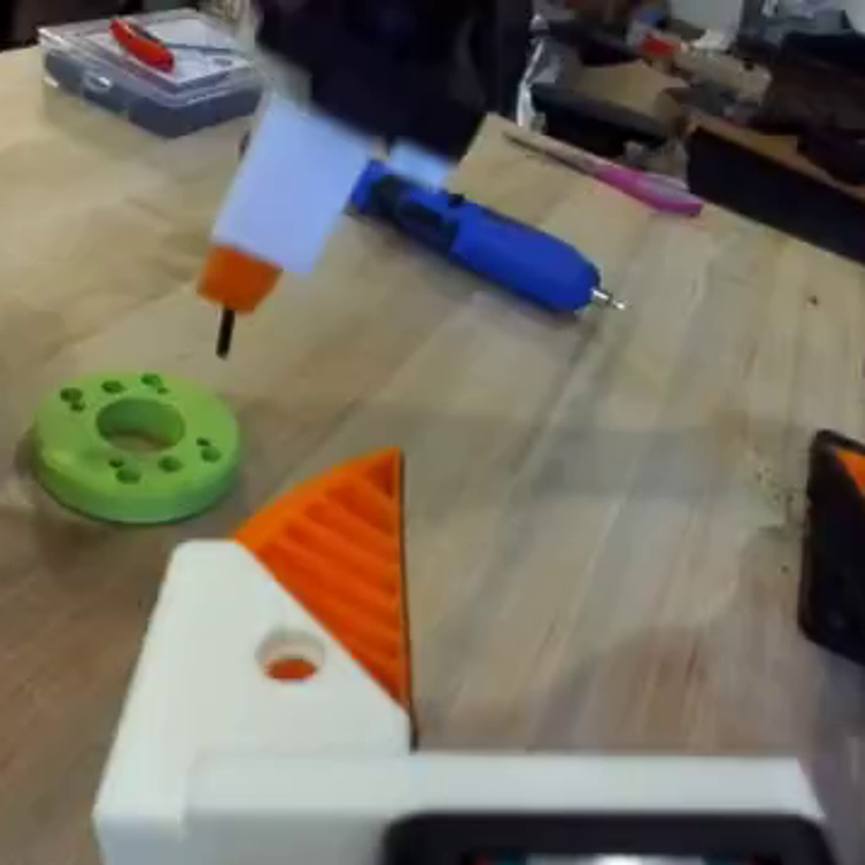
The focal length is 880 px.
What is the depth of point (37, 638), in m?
0.315
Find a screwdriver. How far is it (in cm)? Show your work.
Pixel: (471, 231)
Edges: (470, 272), (500, 213)
Span in pixels = √((500 - 470)² + (272 - 213)²) = 66 px
Physical span ≈ 4.5 cm
Distance = focal length × physical span / span in pixels = 880 × 4.5 / 66 = 60.0 cm
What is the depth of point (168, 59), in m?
0.690
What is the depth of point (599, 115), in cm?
142.0
